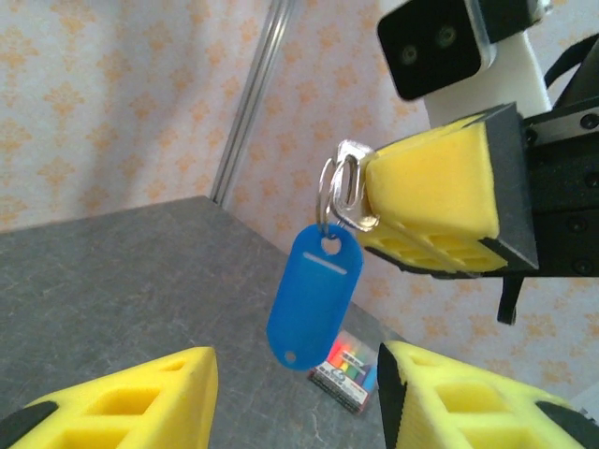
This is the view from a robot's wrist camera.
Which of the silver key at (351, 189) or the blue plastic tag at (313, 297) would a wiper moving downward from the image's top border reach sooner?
The silver key
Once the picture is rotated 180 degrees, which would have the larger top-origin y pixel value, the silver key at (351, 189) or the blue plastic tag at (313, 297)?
The silver key
